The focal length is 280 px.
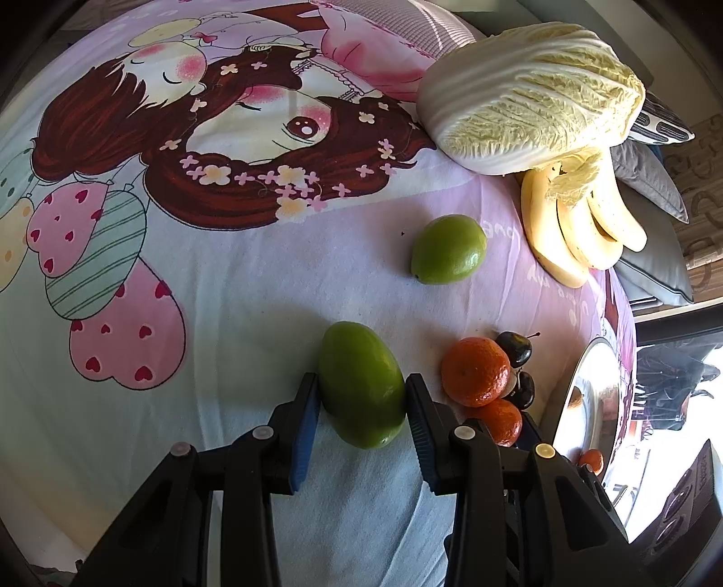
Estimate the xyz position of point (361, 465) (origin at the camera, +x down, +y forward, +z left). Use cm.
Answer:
(8.0, 12.7, -0.1)

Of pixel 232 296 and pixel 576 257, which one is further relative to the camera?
pixel 576 257

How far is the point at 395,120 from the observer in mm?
174

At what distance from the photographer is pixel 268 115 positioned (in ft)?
0.447

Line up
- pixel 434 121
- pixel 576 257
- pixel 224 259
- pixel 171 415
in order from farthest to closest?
pixel 576 257 > pixel 434 121 > pixel 224 259 > pixel 171 415

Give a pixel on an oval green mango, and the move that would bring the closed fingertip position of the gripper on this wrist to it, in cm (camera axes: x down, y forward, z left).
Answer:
(361, 383), offset (-0.6, -2.4, -0.1)

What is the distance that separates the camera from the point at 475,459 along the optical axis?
0.213ft

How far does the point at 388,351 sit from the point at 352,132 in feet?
0.472

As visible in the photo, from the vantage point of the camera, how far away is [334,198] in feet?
0.477

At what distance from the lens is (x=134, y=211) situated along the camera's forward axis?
10.0cm

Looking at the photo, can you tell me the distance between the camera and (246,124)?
0.131 meters

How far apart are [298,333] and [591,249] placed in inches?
10.40

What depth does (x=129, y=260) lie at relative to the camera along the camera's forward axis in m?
0.097

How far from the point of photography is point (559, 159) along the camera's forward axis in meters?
0.134

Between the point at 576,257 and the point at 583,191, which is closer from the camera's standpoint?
the point at 583,191

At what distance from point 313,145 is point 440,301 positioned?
124 millimetres

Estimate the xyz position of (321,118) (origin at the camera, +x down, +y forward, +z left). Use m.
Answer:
(-0.127, 0.150, 0.025)

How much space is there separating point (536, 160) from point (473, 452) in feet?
0.616
